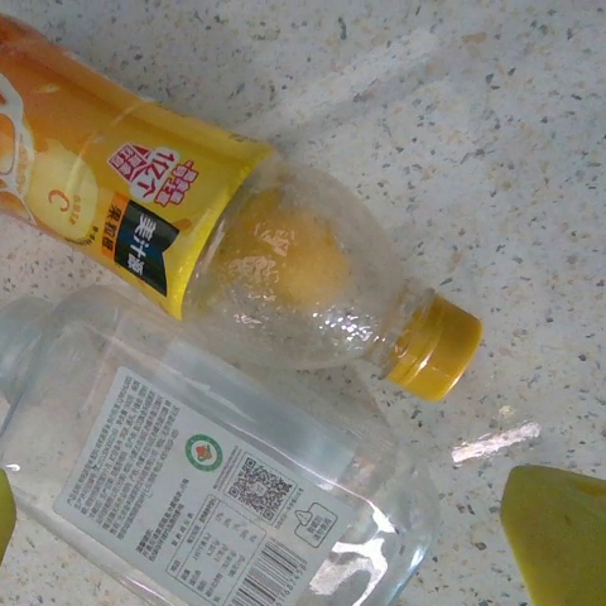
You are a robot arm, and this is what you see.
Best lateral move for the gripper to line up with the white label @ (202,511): left.
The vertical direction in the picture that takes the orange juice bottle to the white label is down.
